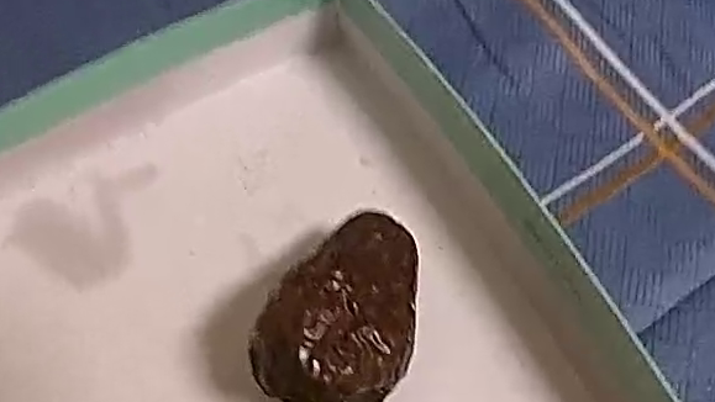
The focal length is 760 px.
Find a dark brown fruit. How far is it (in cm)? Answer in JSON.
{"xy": [335, 324], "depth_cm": 16.4}
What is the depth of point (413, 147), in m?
0.21
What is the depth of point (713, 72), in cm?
21.6
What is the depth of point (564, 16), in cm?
23.0
